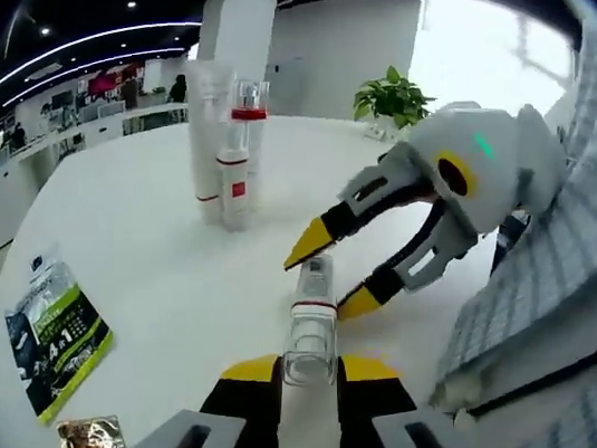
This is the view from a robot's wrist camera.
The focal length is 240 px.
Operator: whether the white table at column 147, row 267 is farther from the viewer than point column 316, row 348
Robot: yes
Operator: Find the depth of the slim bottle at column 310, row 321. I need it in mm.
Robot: The slim bottle at column 310, row 321 sits about 116 millimeters away.
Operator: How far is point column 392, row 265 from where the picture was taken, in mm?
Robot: Roughly 156 millimeters from the viewpoint.
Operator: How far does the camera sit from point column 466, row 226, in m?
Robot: 0.134 meters or so.
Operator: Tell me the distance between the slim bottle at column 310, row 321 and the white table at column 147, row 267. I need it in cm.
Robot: About 17.1 centimeters.
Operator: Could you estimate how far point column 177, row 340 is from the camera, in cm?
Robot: Its depth is about 13.9 centimeters.
